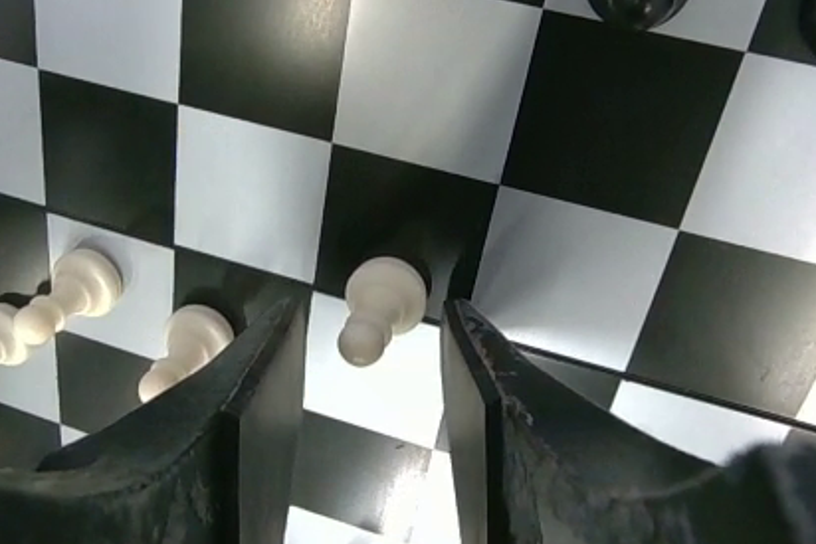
Input: To blur out the part of the board at pixel (250, 194) for privacy, which half of the image can stay sharp, right or left?
Output: right
Input: Which half, top or bottom, does the board at pixel (250, 194) occupy after the frame is given a three-quarter turn clockwise?
Output: bottom
